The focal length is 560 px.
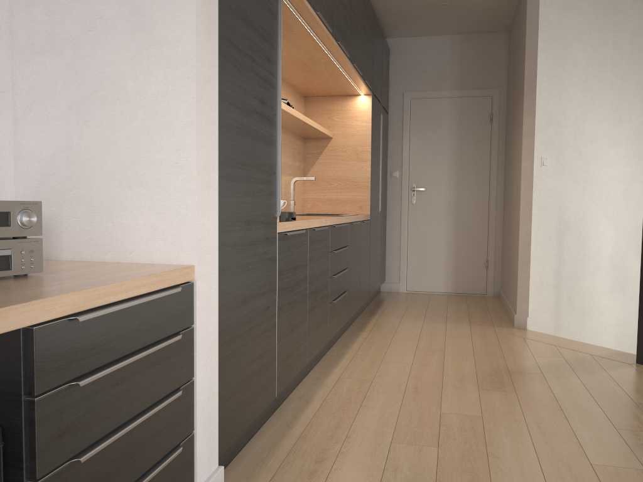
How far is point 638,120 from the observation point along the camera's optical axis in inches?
190

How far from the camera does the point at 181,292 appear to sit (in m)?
1.50

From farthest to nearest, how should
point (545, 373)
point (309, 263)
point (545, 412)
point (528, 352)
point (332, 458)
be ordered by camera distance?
point (528, 352), point (545, 373), point (309, 263), point (545, 412), point (332, 458)

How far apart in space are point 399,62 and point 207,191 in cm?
475

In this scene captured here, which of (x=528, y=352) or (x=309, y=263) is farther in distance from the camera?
(x=528, y=352)

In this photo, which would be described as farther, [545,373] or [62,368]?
[545,373]

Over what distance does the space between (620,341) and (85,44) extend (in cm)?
488

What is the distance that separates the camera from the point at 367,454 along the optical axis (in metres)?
2.07

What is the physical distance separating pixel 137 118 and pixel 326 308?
1.88 m

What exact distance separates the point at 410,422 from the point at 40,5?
6.70 ft

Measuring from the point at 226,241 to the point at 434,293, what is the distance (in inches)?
176

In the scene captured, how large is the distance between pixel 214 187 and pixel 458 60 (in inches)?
187

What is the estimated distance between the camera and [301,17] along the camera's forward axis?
9.29ft

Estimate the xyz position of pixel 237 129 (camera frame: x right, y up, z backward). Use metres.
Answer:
(-0.28, 0.37, -1.85)

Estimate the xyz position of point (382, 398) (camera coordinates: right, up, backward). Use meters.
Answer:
(0.29, -0.76, -2.68)

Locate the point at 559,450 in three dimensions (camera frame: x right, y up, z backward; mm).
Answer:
(906, -799, -2123)

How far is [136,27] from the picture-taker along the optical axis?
5.15 feet

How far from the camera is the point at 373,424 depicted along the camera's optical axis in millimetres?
2354

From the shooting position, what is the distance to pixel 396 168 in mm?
5962

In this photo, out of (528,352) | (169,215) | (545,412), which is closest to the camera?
(169,215)

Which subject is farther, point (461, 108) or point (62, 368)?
point (461, 108)

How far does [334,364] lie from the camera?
3.23 metres

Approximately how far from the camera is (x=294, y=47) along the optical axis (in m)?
3.36
